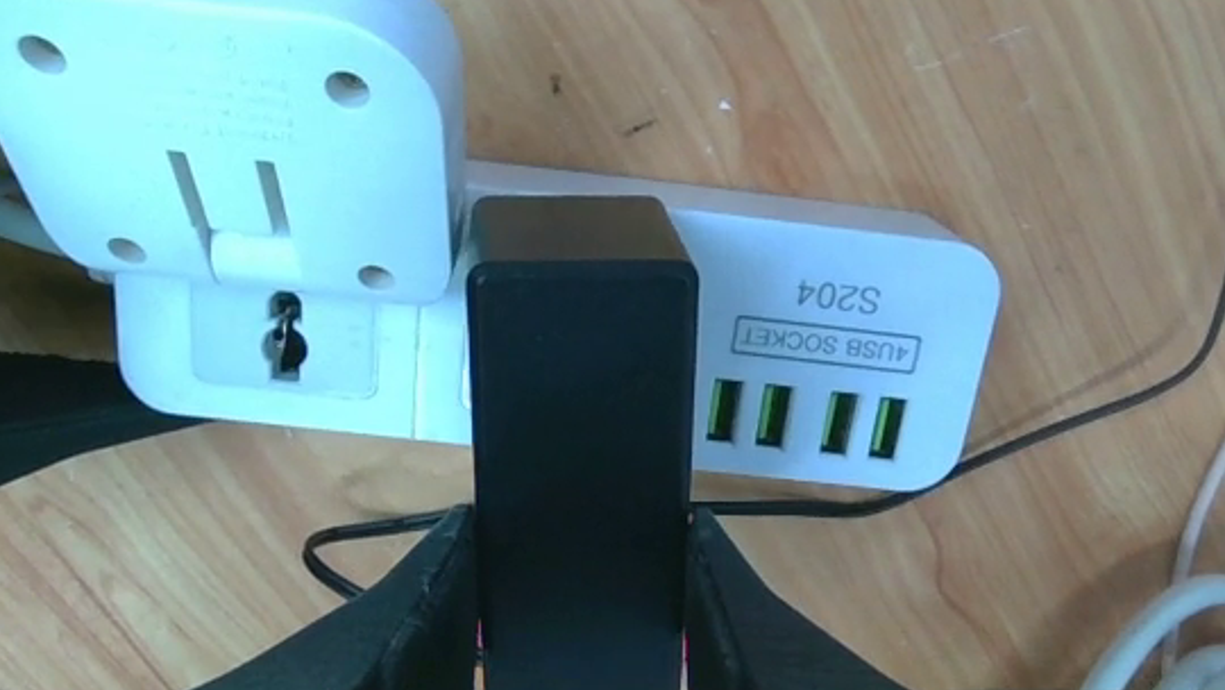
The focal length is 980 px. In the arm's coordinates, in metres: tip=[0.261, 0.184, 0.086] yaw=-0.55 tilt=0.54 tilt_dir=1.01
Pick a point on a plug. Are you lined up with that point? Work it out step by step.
Plug: pixel (216, 76)
Spot straight below the gripper: (587, 529)
Offset right in the image ≈ -0.047 m
Offset up in the image ≈ 0.065 m
Image right, in the arm's axes = (cos(yaw), sin(yaw)) = (cos(-0.55), sin(-0.55)) = (0.853, -0.523)
Image up, in the arm's axes = (-sin(yaw), cos(yaw)) = (0.523, 0.853)
Move = offset right × image right + offset up × image up = -0.047 × (0.853, -0.523) + 0.065 × (0.523, 0.853) = (-0.006, 0.080) m
Target = tip + move = (0.261, 0.184) + (-0.006, 0.080) = (0.255, 0.264) m
Length of the move = √((-0.006)² + 0.080²) = 0.080 m
Lined up (within 0.02 m)? 0.080 ≥ 0.02, so no
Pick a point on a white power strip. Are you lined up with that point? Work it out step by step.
White power strip: pixel (305, 332)
Spot straight below the gripper: (587, 529)
Offset right in the image ≈ -0.052 m
Offset up in the image ≈ 0.021 m
Image right, in the arm's axes = (cos(yaw), sin(yaw)) = (cos(-0.55), sin(-0.55)) = (0.853, -0.523)
Image up, in the arm's axes = (-sin(yaw), cos(yaw)) = (0.523, 0.853)
Move = offset right × image right + offset up × image up = -0.052 × (0.853, -0.523) + 0.021 × (0.523, 0.853) = (-0.033, 0.045) m
Target = tip + move = (0.261, 0.184) + (-0.033, 0.045) = (0.228, 0.229) m
Length of the move = √((-0.033)² + 0.045²) = 0.056 m
Lined up (within 0.02 m)? 0.056 ≥ 0.02, so no
